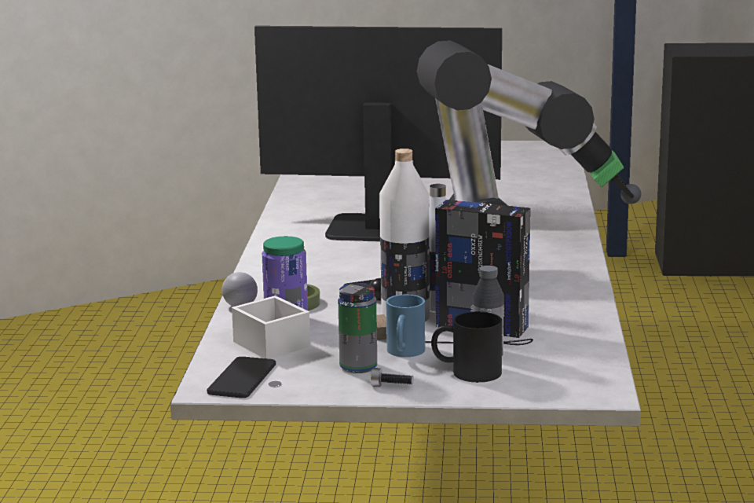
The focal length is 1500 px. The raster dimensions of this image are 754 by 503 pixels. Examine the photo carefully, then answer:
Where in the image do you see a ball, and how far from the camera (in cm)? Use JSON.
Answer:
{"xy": [634, 192], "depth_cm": 292.5}

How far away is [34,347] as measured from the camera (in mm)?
4859

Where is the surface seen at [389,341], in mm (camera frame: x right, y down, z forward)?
(22, 153, 2559)

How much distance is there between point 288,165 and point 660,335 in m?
2.043

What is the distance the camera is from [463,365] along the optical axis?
2.444m

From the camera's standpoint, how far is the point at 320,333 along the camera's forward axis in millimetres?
2662

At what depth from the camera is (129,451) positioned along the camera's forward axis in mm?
4125

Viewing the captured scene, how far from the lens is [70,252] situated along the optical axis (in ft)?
16.943

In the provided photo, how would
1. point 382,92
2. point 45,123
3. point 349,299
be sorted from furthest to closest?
point 45,123 > point 382,92 > point 349,299

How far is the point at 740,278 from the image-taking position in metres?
5.377

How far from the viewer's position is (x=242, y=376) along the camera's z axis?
246.3 cm

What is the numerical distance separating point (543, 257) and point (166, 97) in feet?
8.022

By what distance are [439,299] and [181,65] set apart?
2723mm

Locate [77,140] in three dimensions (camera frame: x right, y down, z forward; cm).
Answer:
(-101.1, -37.5, 506.6)

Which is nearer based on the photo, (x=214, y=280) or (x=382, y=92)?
(x=382, y=92)

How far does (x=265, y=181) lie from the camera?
17.858 feet

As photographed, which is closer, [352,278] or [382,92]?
[352,278]

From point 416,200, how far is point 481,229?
0.419 feet

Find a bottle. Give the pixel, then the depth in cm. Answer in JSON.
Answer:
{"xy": [404, 233], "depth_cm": 263.9}
